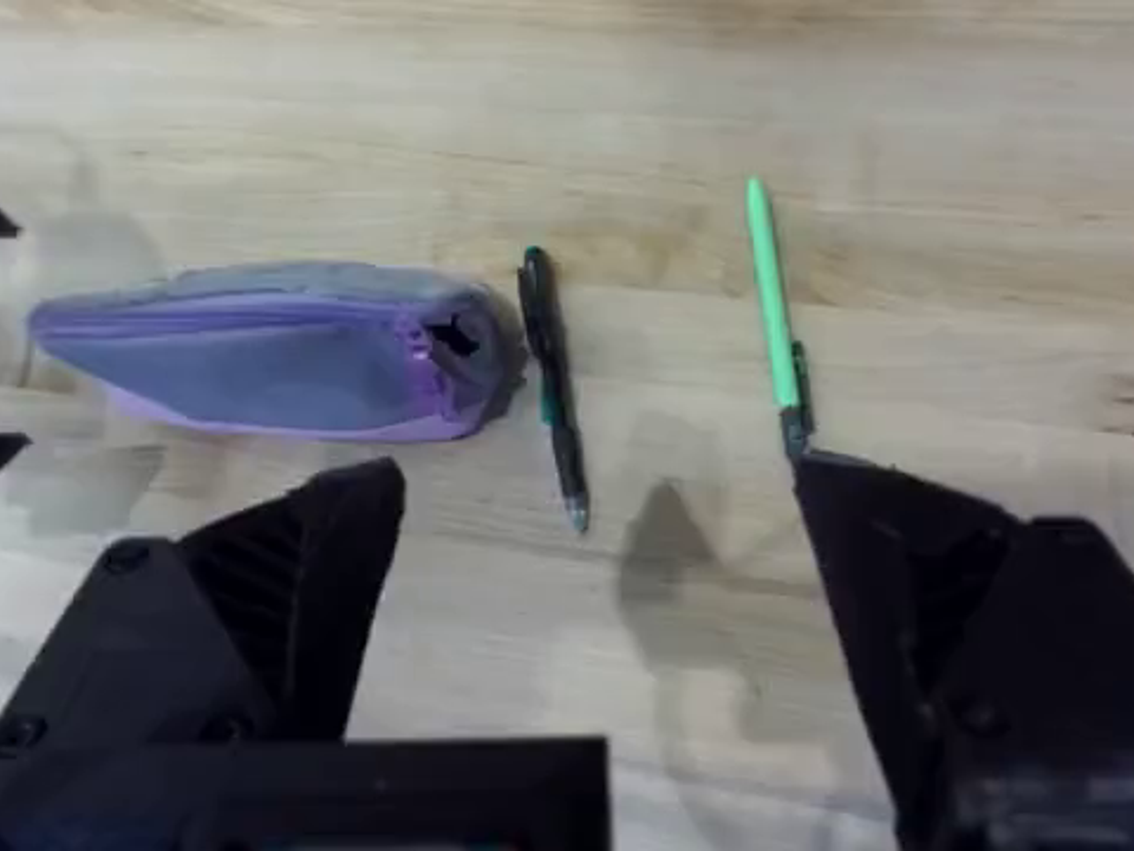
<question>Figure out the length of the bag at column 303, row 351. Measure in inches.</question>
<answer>9 in</answer>
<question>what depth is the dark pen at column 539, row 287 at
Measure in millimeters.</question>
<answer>431 mm</answer>
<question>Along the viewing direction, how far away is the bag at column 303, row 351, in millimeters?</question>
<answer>374 mm</answer>
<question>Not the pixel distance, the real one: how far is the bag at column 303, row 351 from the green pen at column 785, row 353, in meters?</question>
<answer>0.22 m</answer>
